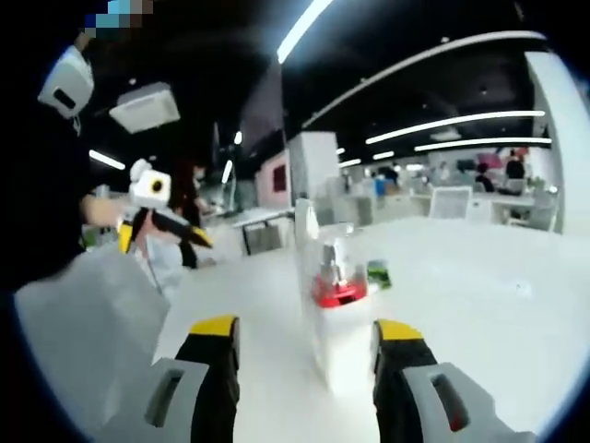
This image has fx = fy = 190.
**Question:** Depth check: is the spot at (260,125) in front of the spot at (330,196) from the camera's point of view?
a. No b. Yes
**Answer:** b. Yes

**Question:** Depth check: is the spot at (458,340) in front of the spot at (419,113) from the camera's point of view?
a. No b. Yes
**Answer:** b. Yes

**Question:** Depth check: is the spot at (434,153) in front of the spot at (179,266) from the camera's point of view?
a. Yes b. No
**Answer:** b. No

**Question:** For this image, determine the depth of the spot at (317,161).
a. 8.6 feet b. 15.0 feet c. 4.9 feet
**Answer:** b. 15.0 feet

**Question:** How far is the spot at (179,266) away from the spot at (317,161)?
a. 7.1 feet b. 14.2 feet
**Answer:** b. 14.2 feet

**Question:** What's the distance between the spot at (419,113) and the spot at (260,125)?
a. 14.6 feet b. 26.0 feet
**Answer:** a. 14.6 feet

